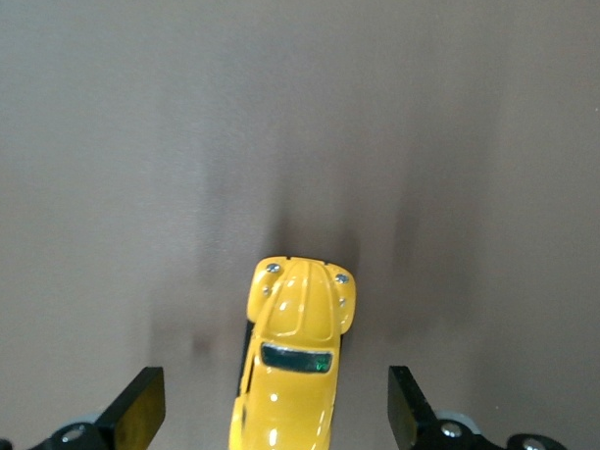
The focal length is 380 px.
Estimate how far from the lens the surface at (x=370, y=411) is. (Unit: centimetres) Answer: That's 18.8 centimetres.
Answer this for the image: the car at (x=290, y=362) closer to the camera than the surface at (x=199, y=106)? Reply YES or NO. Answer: YES
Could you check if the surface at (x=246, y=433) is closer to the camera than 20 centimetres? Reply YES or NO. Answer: YES
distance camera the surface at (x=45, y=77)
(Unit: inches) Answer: 6.8 inches, roughly.
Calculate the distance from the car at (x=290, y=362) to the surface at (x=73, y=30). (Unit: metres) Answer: Looks like 0.175 metres.
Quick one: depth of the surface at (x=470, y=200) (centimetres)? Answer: I'd estimate 18.4 centimetres.
